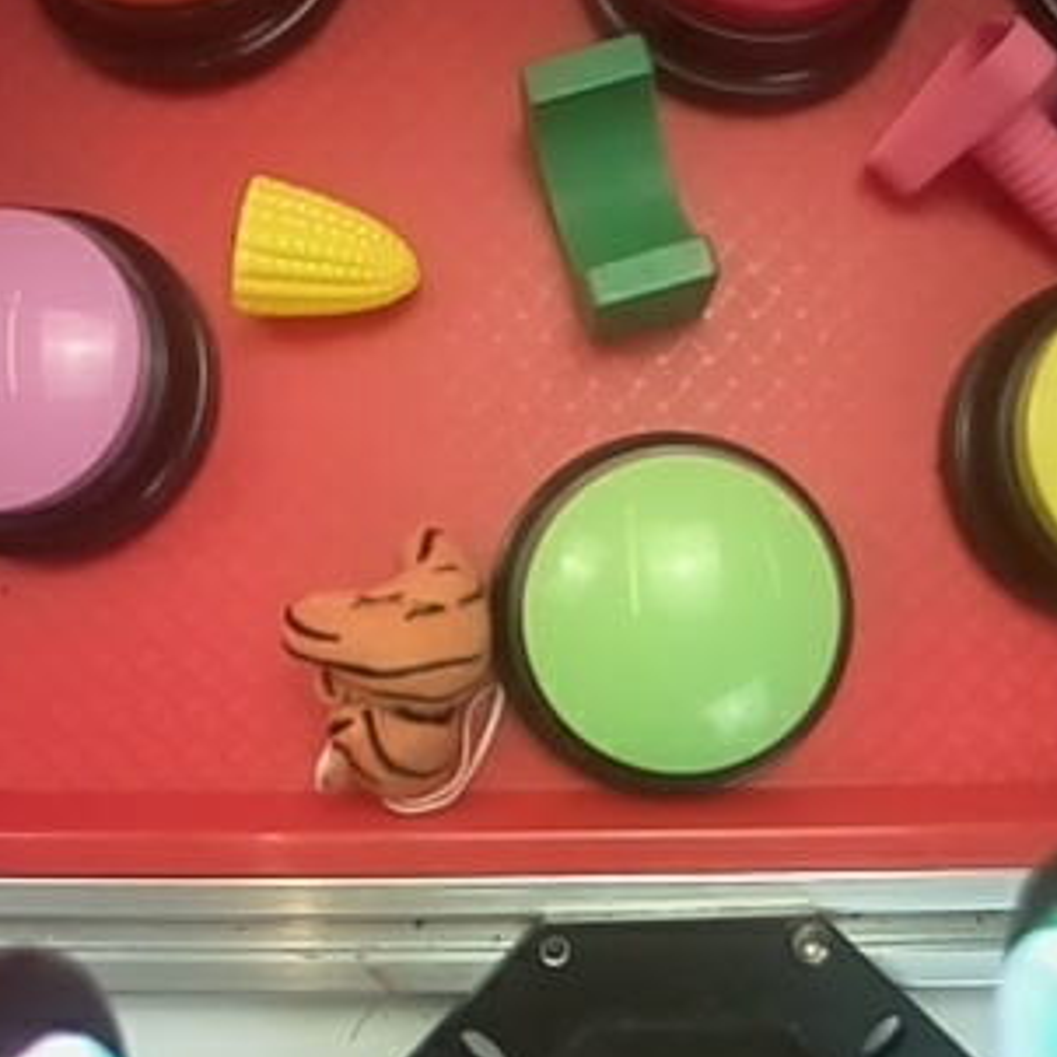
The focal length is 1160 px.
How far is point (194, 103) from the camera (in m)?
0.290
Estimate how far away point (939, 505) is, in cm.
28.9
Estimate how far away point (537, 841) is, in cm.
27.3
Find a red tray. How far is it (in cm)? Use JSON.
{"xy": [187, 754], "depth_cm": 28.5}
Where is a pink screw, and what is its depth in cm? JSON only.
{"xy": [1013, 134], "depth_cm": 26.6}
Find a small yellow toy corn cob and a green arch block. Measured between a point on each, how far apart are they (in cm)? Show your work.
Small yellow toy corn cob: pixel (320, 250), depth ≈ 26.5 cm
Green arch block: pixel (610, 180), depth ≈ 27.8 cm
Difference across the image ≈ 7.1 cm
Depth difference = 27.8 − 26.5 = 1.3 cm
Straight-line distance = √(difference across the image² + depth difference²) = √(7.1² + 1.3²) = 7.2 cm
